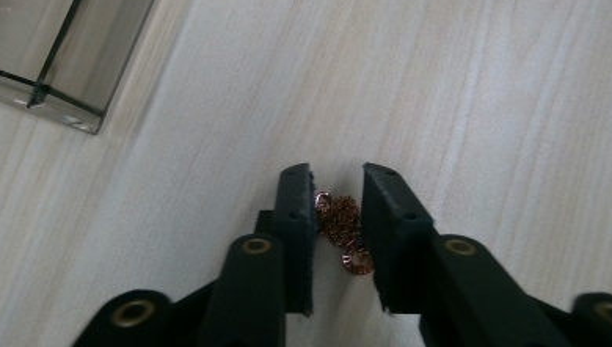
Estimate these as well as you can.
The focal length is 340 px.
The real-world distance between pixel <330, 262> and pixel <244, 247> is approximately 4.8 centimetres.
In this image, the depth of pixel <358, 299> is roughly 11.0 centimetres.
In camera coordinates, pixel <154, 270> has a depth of 11.1 centimetres.
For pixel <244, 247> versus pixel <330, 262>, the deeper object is pixel <330, 262>.
